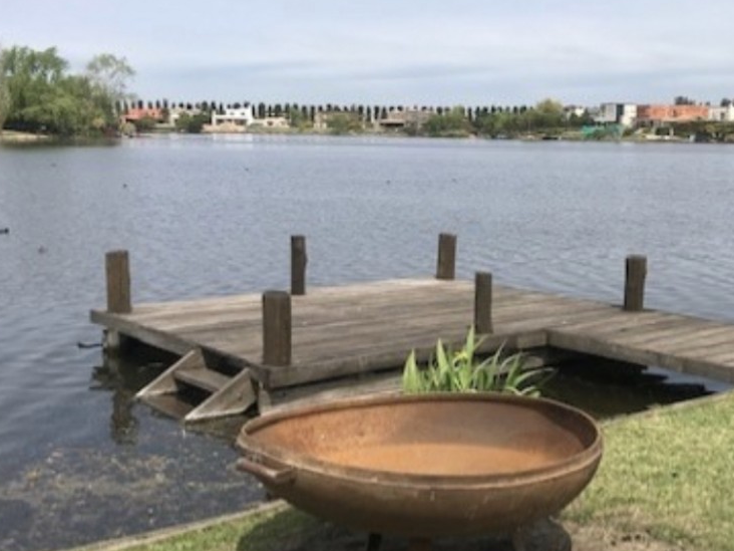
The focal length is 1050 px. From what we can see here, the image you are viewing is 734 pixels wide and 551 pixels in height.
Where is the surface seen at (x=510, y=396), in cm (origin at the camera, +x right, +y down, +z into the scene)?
(88, 74, 633)

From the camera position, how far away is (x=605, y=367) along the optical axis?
1524 centimetres

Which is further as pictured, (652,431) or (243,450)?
(652,431)

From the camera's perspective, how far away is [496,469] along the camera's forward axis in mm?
5960

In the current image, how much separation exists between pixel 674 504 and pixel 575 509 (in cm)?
64

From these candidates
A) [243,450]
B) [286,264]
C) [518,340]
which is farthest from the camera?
[286,264]

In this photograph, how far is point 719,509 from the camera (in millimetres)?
6297

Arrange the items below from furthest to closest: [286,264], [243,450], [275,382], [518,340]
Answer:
[286,264]
[518,340]
[275,382]
[243,450]

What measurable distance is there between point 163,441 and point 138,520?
8.84 feet

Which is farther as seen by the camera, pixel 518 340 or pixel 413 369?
pixel 518 340

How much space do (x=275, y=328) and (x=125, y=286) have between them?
13.0 ft

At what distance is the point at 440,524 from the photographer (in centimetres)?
494

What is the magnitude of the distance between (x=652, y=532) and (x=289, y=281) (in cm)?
1856

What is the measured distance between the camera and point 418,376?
937 cm

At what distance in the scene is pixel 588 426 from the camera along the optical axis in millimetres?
5750

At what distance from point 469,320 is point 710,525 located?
29.9 feet

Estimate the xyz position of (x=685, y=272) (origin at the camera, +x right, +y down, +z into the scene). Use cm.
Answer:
(799, -9, 2586)

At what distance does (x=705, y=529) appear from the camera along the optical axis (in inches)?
235

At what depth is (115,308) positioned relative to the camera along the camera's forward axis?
1534 centimetres

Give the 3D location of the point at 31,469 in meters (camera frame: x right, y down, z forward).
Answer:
(-3.38, 1.97, 11.01)

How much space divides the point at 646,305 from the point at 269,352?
36.2 ft

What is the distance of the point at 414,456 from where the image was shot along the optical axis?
617 centimetres

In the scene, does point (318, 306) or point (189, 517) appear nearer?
point (189, 517)
